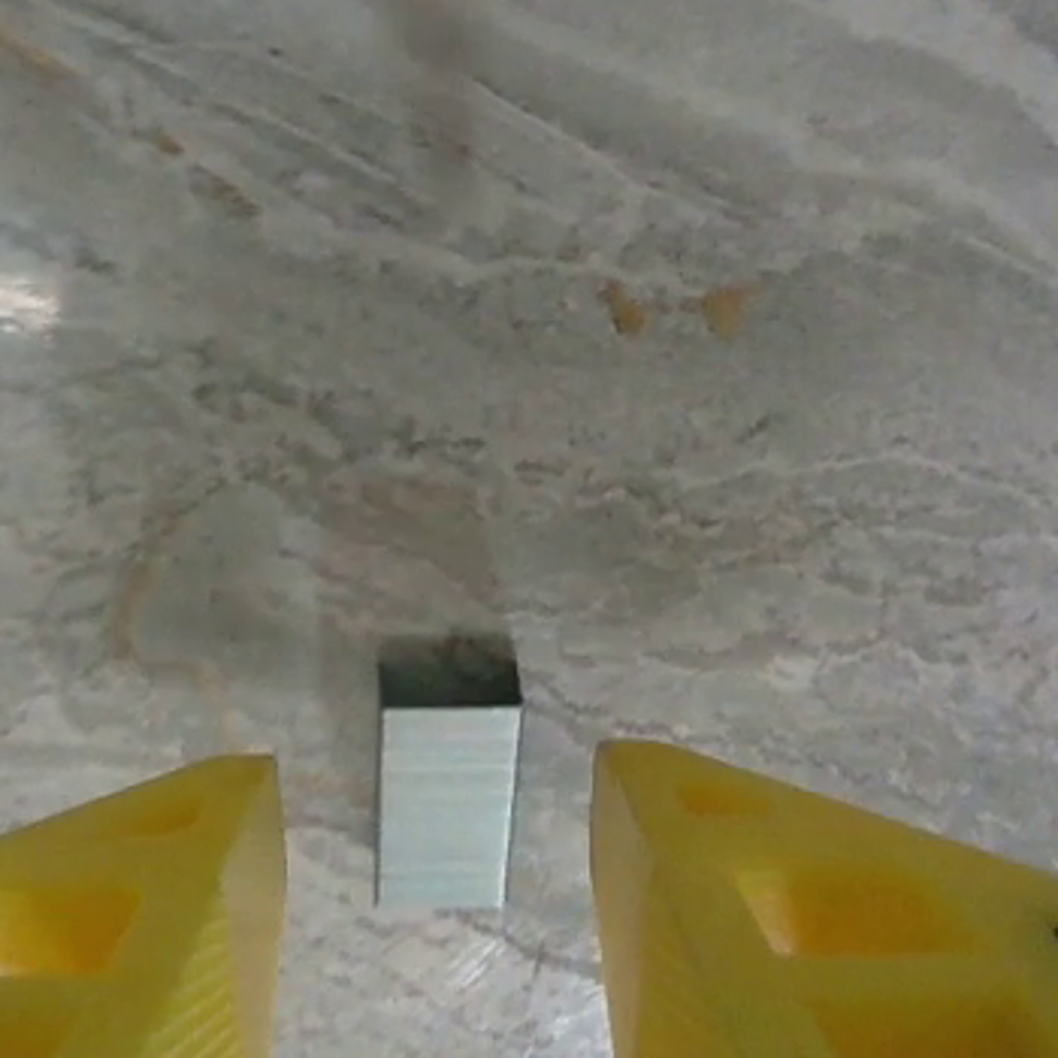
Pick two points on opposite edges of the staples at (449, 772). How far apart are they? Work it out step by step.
True size ~ 1.3 cm
Endpoints: (379, 772), (515, 772)
Size in pixels = 515 - 379 = 136 px
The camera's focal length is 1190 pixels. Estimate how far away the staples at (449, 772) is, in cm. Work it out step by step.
Distance = focal length * true size / size in pixels = 1190 * 1.3 / 136 = 11.4 cm
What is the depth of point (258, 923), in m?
0.08
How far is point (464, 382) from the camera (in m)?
0.09
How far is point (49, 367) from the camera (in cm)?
9.1
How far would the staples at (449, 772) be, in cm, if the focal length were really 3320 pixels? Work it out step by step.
Distance = focal length * true size / size in pixels = 3320 * 1.3 / 136 = 31.7 cm
